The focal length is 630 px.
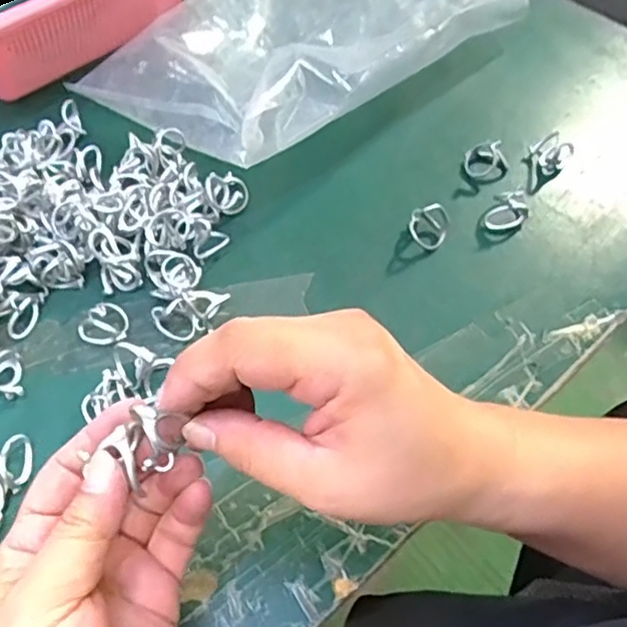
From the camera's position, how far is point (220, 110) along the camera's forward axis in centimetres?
41.0

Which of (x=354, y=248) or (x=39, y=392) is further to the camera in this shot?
(x=354, y=248)

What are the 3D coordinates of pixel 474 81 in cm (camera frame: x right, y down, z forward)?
(12.0, -17.5, 50.4)

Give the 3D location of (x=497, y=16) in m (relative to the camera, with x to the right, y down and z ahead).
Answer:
(0.132, -0.216, 0.488)

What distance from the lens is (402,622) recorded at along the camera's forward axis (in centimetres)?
31.2

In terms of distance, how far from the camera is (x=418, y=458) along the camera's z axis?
20.7 centimetres

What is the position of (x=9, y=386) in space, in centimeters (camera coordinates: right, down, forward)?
(-16.7, 4.0, 33.2)

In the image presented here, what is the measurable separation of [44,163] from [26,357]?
13.6 centimetres

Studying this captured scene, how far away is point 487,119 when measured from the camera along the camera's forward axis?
48.3 cm

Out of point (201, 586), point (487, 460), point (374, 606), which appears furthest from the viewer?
point (374, 606)

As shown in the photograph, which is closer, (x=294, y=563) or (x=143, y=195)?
(x=294, y=563)

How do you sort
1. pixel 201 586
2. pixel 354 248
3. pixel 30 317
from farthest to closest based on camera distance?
pixel 354 248 > pixel 30 317 > pixel 201 586

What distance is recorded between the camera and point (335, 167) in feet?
1.47

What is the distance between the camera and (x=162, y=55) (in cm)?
42.9

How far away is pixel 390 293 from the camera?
0.39 m

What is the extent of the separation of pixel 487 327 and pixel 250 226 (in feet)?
0.52

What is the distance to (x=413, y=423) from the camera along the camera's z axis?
0.21 m

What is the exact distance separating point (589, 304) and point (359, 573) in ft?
0.69

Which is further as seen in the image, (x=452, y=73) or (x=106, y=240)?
(x=452, y=73)

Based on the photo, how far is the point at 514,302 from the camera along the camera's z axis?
0.39 metres

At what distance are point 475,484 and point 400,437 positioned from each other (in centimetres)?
3.6

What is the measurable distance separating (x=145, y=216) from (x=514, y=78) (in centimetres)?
30.6

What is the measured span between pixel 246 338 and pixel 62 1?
0.34 meters
